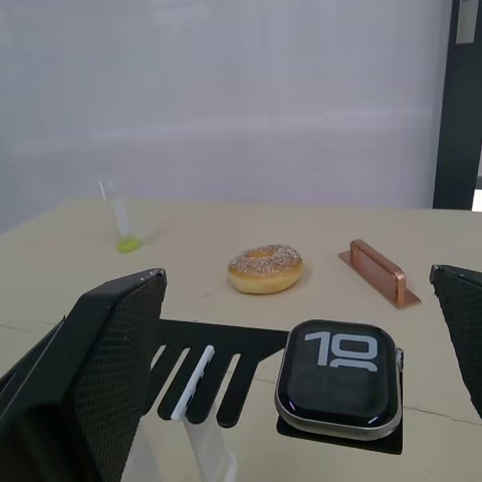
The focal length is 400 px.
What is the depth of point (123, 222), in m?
0.601
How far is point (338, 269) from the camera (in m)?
0.500
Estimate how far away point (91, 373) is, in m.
0.062
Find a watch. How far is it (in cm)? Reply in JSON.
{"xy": [338, 378], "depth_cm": 11.6}
